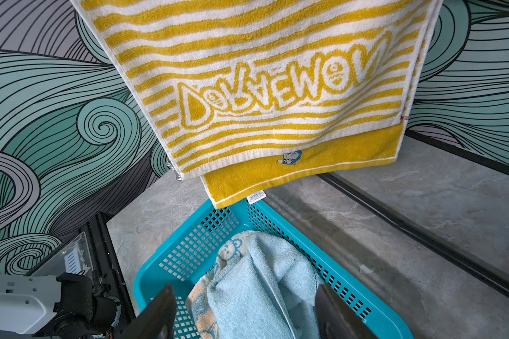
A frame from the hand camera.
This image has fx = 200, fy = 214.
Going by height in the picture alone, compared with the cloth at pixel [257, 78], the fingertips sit lower.
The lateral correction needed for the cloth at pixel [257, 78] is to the right.
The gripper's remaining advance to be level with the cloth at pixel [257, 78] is 8.3 in.
